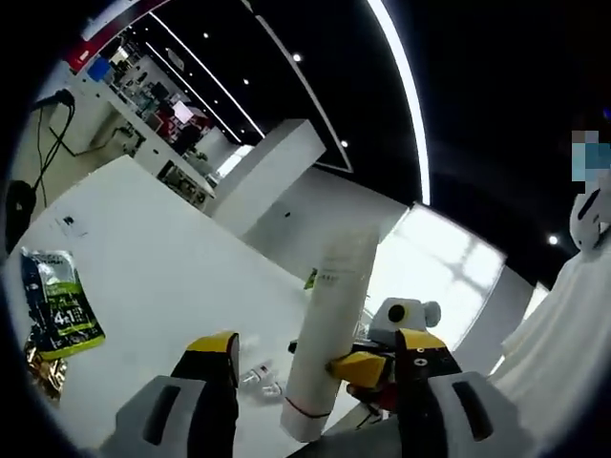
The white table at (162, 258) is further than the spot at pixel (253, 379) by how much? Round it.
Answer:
Close to 12 cm.
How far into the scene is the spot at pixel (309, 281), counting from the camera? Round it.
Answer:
The spot at pixel (309, 281) sits about 140 cm away.
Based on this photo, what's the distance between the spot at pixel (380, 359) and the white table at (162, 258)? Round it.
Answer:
Somewhere around 49 cm.
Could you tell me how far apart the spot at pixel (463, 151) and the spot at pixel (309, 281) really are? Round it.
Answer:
They're about 214 cm apart.
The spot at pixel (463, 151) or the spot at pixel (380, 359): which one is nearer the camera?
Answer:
Pretty sure it's the spot at pixel (380, 359).
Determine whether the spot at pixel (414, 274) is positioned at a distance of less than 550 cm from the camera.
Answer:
yes
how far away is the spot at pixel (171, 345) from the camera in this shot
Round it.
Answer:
22 cm, roughly.
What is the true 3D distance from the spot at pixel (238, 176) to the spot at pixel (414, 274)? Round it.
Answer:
The distance is about 287 cm.
